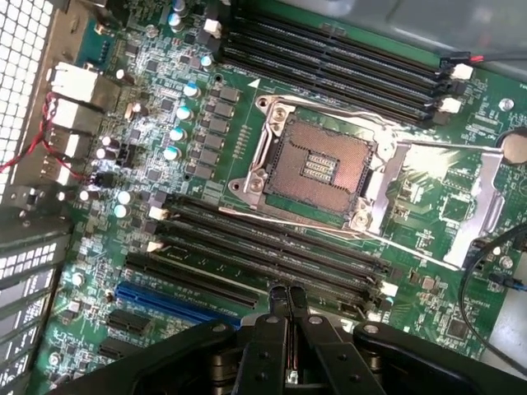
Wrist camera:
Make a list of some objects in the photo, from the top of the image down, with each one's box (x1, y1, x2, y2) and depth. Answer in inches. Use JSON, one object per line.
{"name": "green motherboard", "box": [28, 0, 527, 394], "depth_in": 8.2}
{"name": "black cable", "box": [472, 49, 527, 63], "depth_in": 7.2}
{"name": "red and black wire", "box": [441, 50, 527, 67], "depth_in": 7.5}
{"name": "red and black wire", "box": [0, 93, 83, 179], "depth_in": 7.2}

